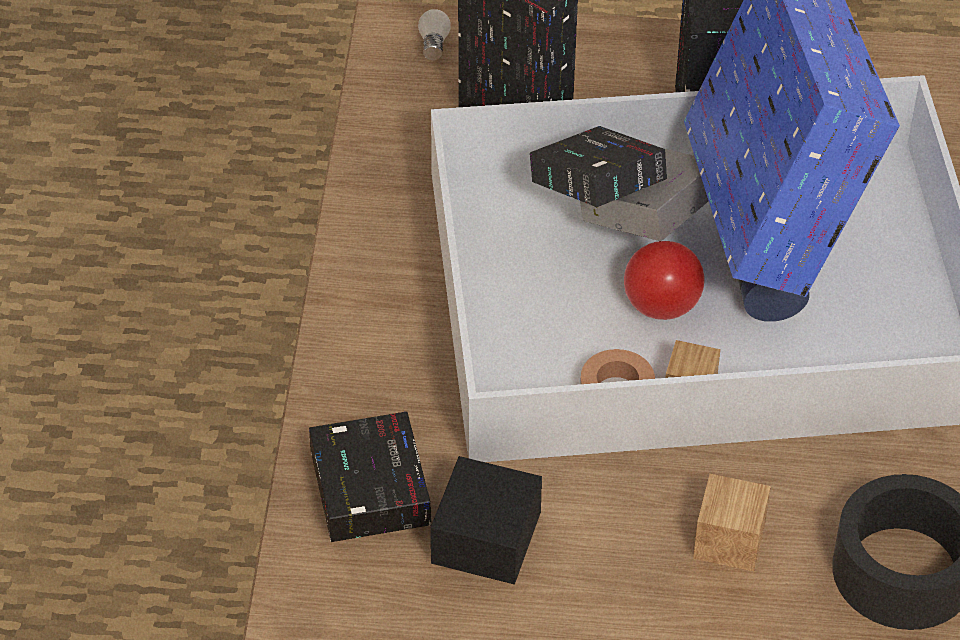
Prompt: How far back from the lens is the cube at (x=731, y=522)?
[A] 5.18 meters [B] 3.07 meters [C] 8.76 meters [D] 1.82 meters
Response: D

Prompt: How far back from the lens is the box at (x=369, y=476)?
[A] 0.96 meters [B] 1.86 meters [C] 6.98 meters [D] 3.61 meters
Response: B

Prompt: How far back from the lens is point (x=578, y=203)?
[A] 12.66 meters [B] 3.80 meters [C] 6.93 meters [D] 2.08 meters
Response: D

Prompt: How far back from the lens is point (x=50, y=339)?
[A] 3.24 meters [B] 2.01 meters [C] 1.25 meters
Response: A

Prompt: How far back from the lens is point (x=153, y=494)?
[A] 5.33 meters [B] 9.24 meters [C] 3.08 meters
Response: C

